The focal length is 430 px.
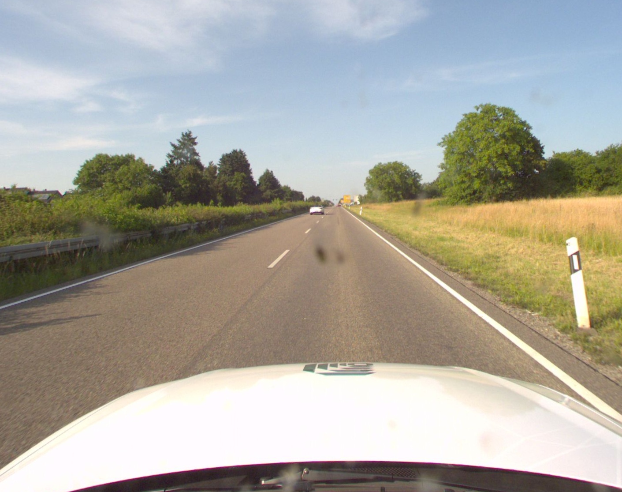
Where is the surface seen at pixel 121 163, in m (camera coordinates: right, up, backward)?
(-31.52, 13.73, -72.28)

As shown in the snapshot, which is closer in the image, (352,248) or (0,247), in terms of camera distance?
(0,247)

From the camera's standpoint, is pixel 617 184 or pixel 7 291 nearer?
pixel 7 291

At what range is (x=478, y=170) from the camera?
4564 cm

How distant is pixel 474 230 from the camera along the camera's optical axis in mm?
20554

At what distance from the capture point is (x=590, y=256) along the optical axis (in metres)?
10.7

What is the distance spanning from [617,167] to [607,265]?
52.1 m

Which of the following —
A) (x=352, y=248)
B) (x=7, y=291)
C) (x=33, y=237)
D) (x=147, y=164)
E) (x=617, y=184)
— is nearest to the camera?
(x=7, y=291)

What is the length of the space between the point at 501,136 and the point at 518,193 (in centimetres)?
691

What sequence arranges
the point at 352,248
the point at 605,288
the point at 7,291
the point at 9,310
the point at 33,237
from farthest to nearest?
the point at 352,248
the point at 33,237
the point at 7,291
the point at 605,288
the point at 9,310

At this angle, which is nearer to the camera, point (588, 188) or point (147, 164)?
point (588, 188)

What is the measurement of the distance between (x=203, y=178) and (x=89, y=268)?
72.2 metres

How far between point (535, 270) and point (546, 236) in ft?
19.5

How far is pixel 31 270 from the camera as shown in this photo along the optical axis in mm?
9755

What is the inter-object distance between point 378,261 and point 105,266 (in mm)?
6968

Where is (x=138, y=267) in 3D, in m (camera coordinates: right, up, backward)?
(-4.37, -0.49, -11.27)

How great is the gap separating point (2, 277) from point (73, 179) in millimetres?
71457

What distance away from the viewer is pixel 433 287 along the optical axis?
302 inches

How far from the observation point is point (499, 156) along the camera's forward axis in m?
46.2

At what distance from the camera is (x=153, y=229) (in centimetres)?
1508

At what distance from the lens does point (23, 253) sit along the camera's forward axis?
9.34 m

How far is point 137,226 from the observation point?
13.8 m

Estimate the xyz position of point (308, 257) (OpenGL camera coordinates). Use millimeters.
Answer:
(-34, -300, -12151)
